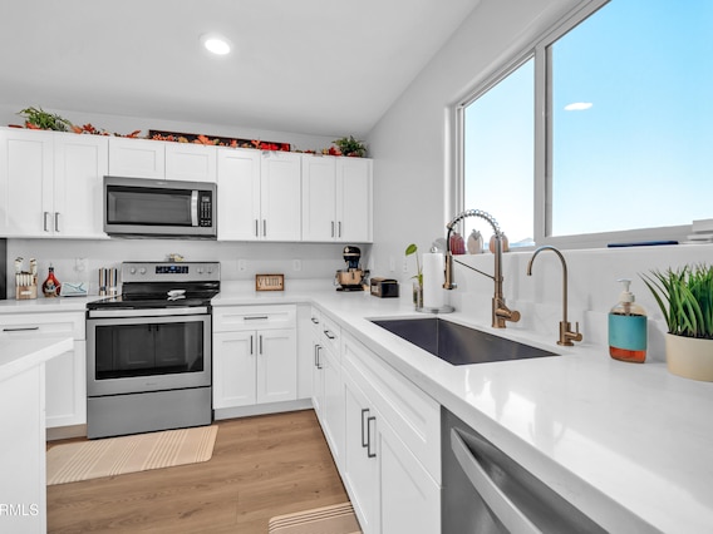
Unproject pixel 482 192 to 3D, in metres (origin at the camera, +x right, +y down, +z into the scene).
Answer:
(0.70, -0.42, 1.92)

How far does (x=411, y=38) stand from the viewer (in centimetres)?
198

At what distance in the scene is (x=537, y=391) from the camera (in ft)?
2.30

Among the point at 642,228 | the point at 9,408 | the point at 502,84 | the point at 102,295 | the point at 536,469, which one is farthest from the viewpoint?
the point at 102,295

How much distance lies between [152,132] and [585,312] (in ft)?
10.9

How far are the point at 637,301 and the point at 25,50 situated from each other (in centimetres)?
332

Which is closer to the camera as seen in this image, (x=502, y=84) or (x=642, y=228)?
(x=642, y=228)

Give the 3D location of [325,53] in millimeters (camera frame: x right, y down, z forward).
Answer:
(-190, -1317, 2104)

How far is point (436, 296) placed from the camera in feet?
5.87

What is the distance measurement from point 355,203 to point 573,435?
9.33ft

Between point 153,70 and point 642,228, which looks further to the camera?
point 153,70

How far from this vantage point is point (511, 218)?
1.72 meters

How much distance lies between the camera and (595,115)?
4.23 ft

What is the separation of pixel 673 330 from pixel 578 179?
74 cm

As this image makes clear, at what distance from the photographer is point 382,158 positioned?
3.01m

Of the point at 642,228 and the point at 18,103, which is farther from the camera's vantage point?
the point at 18,103

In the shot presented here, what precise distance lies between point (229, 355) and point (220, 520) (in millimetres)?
1133

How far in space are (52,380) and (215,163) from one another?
6.23 feet

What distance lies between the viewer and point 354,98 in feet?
8.80

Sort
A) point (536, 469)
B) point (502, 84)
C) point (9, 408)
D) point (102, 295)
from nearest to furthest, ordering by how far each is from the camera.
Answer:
point (536, 469)
point (9, 408)
point (502, 84)
point (102, 295)

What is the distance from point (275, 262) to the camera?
3282mm

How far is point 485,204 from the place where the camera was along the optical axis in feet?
6.24

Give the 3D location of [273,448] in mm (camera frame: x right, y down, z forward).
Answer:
(-530, 1150, 2167)
